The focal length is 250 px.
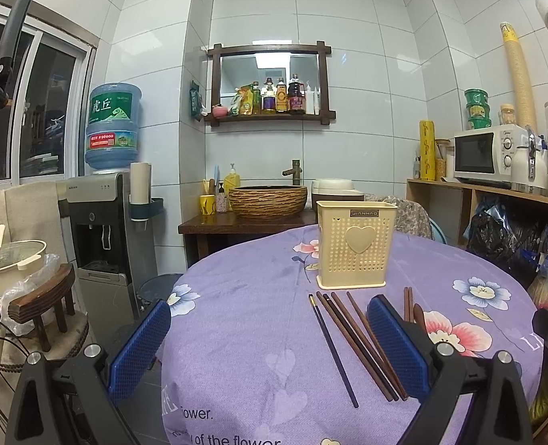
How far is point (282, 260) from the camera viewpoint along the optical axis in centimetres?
58.4

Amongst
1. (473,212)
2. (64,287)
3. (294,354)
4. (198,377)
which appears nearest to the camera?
(198,377)

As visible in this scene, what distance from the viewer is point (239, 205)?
109.6 cm

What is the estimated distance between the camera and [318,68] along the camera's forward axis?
1.296m

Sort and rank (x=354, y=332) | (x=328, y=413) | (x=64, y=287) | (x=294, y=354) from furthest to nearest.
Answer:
(x=64, y=287)
(x=354, y=332)
(x=294, y=354)
(x=328, y=413)

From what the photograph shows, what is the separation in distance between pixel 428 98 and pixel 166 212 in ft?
5.834

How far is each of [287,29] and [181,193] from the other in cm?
127.8

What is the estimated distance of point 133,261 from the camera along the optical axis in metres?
0.919

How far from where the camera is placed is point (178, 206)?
108.9 cm

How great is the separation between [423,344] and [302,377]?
203 millimetres

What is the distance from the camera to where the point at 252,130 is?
1407mm

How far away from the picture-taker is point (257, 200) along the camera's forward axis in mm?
1051

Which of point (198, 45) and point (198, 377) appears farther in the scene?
point (198, 45)

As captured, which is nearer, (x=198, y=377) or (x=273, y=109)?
(x=198, y=377)

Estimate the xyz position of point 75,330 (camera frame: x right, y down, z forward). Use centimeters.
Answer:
(-47.2, 25.5, 39.9)

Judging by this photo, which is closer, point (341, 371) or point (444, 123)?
point (341, 371)

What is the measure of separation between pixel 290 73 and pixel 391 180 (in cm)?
93.0

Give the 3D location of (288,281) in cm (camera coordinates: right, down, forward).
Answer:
(2.7, 11.4, 46.9)

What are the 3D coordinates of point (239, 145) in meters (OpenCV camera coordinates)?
(-0.206, -0.464, 1.425)

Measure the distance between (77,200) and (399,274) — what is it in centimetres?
116.3

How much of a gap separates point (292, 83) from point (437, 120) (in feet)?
3.143

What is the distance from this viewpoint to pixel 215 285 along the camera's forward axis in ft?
1.477

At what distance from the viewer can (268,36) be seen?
1279mm
